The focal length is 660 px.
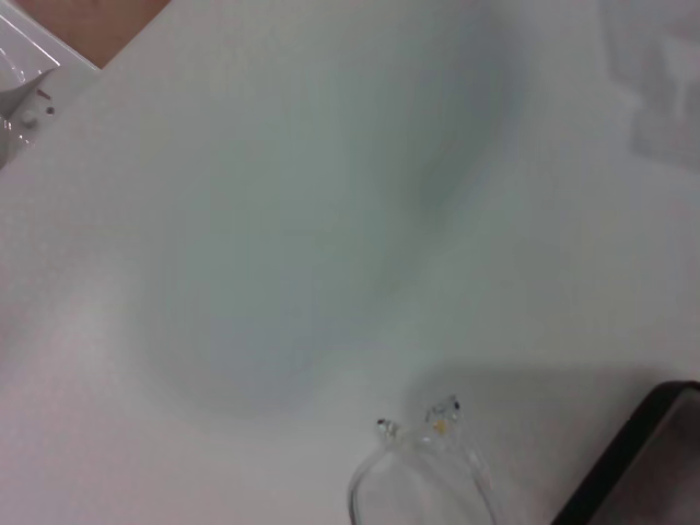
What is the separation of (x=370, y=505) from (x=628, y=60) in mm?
182

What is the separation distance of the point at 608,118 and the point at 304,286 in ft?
0.42

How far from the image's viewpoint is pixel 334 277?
0.21m

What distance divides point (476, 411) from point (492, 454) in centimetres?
1.5

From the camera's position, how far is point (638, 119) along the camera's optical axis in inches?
9.61

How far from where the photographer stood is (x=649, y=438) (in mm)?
225

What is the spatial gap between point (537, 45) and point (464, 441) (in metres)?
0.14

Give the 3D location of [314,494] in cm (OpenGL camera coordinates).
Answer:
(-1.3, -6.9, -20.1)

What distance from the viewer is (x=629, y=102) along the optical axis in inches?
9.61

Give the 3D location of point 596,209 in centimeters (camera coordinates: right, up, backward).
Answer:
(8.5, 2.0, -23.6)

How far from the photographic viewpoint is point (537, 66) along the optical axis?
0.24 m

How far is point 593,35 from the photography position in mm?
244

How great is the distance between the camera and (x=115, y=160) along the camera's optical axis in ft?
0.65

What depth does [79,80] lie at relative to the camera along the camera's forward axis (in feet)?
0.65

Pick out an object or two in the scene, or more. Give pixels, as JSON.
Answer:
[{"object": "glasses", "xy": [421, 465]}]
